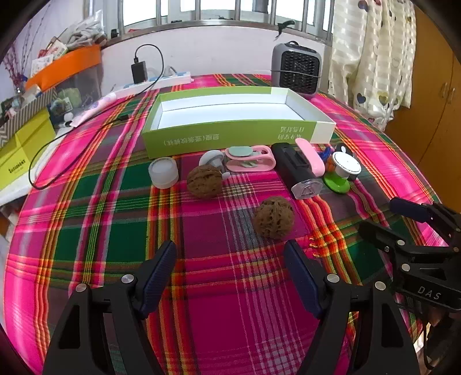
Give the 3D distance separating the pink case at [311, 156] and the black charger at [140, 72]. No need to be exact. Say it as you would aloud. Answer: four hundred ninety-nine millimetres
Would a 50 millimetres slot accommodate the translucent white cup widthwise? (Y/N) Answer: Y
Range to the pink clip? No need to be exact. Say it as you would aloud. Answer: one hundred sixty-nine millimetres
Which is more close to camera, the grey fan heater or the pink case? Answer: the pink case
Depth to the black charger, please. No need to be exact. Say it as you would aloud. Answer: three hundred sixty-four millimetres
